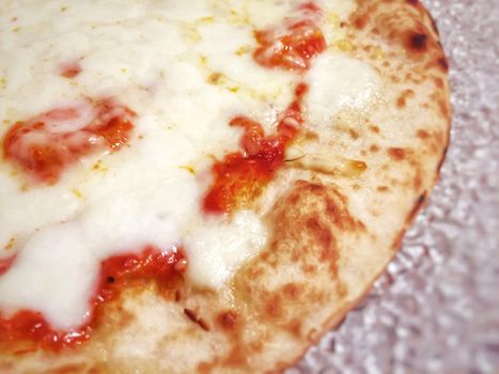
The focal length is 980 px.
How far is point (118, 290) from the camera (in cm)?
35.5
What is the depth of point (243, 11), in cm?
43.7
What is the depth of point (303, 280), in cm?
35.1
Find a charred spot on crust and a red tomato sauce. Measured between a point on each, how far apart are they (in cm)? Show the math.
Charred spot on crust: pixel (417, 206), depth: about 36.7 cm
Red tomato sauce: pixel (252, 159), depth: about 38.4 cm
Offset in the image plane: about 6.4 cm
Depth offset = 38.4 - 36.7 = 1.7 cm
Total distance = sqrt(offset in the image plane^2 + depth offset^2) = sqrt(6.4^2 + 1.7^2) = 6.6 cm
